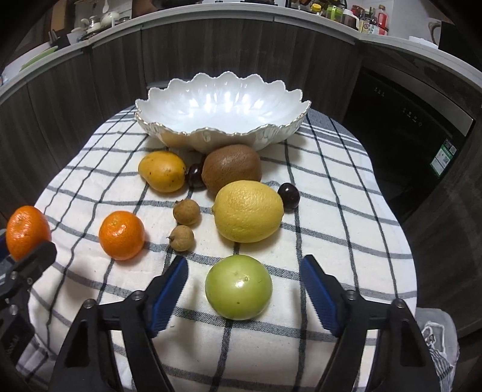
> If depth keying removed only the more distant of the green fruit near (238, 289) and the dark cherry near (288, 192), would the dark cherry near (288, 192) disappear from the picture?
yes
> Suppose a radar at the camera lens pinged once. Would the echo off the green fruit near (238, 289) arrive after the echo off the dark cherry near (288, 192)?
no
